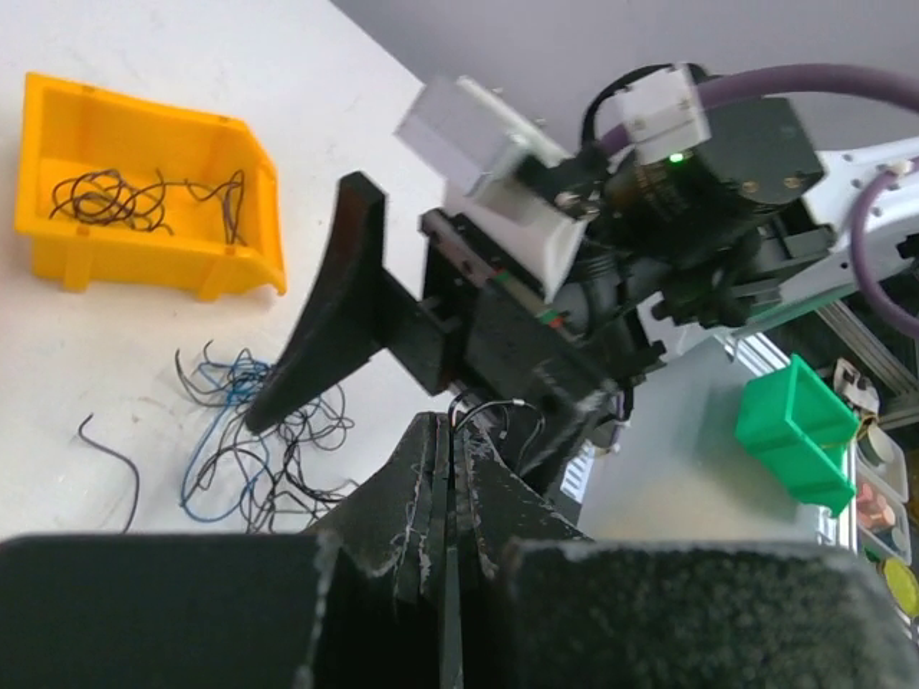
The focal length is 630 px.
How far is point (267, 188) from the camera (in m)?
0.503
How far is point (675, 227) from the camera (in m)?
0.250
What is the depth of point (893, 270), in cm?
43.3
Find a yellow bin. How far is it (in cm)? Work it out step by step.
Pixel: (98, 129)
Endpoints: (19, 180), (275, 197)
Span in the image = √((275 − 19)² + (197 − 180)²) = 257 px
True span ≈ 17.9 cm
Distance from the camera = focal length × true span ÷ span in the image = 630 × 17.9 ÷ 257 = 43.9 cm
